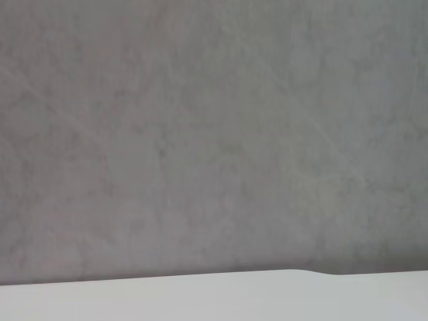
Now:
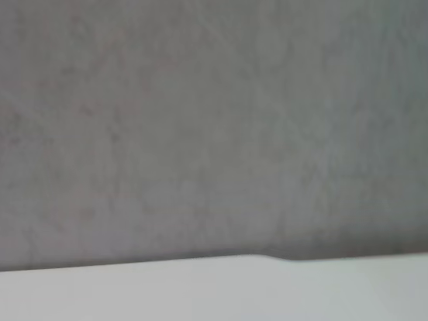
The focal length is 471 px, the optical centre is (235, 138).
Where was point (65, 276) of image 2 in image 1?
[115, 285]
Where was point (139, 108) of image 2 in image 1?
[184, 125]
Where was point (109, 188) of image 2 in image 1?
[156, 201]
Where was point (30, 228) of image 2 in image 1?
[83, 240]
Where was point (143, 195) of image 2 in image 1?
[188, 208]
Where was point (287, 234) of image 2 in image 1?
[326, 248]
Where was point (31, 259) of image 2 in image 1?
[83, 271]
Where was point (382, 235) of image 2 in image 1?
[422, 250]
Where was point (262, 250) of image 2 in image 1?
[302, 265]
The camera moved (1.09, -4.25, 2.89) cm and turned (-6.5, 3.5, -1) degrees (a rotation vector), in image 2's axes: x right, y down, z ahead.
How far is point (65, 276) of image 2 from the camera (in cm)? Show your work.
Match in image 1: (115, 285)
Lens distortion: small
With the camera's turn undone = (115, 285) rotated by (6.5, -3.5, 1) degrees = (86, 228)
Shift in y = 228 - 276 = -48 px
Pixels from centre = 228 - 138 = 90 px
Depth = (focal length · move down - pixels from centre · move ahead) / shift = (471 · (-4.25) - 90 · 2.89) / (-48) = (-2001.75 - 260.1) / (-48) = -2261.85 / (-48) = 47.1 cm
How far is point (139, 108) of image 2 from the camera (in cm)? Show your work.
Match in image 1: (184, 125)
Lens distortion: small
With the camera's turn undone = (184, 125) rotated by (6.5, -3.5, 1) degrees = (155, 70)
Shift in y = 70 - 108 = -38 px
Pixels from centre = 70 - 138 = -68 px
Depth = (focal length · move down - pixels from centre · move ahead) / shift = (471 · (-4.25) - (-68) · 2.89) / (-38) = (-2001.75 - (-196.52)) / (-38) = -1805.23 / (-38) = 47.5 cm
